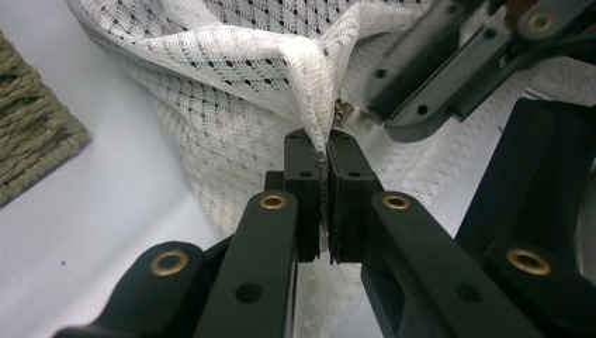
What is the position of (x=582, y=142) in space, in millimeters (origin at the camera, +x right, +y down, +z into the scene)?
(288, -27, 307)

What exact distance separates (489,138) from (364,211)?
0.448ft

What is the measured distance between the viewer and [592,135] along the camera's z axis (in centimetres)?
31.3

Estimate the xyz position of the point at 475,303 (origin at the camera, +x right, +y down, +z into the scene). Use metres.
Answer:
(0.027, 0.021, 0.047)

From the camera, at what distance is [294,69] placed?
0.309 feet

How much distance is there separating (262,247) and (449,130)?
0.152 metres

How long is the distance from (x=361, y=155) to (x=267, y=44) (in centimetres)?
4.6

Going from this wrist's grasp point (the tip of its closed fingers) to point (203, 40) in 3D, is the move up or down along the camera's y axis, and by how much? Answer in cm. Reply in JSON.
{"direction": "up", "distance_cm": 3.7}

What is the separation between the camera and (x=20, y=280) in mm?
116

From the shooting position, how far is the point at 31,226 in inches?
4.97

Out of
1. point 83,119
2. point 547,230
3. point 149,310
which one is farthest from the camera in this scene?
point 547,230

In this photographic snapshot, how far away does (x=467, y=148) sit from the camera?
16.8cm

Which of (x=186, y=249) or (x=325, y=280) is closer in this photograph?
(x=186, y=249)

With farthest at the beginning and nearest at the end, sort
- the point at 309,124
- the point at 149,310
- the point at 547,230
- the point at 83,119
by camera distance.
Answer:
1. the point at 547,230
2. the point at 83,119
3. the point at 309,124
4. the point at 149,310

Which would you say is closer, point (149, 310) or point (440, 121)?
point (149, 310)

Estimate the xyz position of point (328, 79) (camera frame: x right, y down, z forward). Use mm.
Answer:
(10, -28, 97)

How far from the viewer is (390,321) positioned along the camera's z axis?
0.066 m

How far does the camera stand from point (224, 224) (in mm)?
125

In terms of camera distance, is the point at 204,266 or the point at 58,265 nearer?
the point at 204,266

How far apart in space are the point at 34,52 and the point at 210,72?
0.144 metres

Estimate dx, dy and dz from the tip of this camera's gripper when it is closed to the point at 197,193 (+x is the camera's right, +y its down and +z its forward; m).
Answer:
(-0.049, 0.015, 0.027)

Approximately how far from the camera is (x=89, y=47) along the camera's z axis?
181 millimetres

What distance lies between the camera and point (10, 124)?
116 mm

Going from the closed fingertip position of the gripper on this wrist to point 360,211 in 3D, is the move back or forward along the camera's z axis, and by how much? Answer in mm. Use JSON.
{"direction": "back", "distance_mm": 28}

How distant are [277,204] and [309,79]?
42 millimetres

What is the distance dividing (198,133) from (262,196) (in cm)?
6.6

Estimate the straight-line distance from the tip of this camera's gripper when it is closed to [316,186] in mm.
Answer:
28
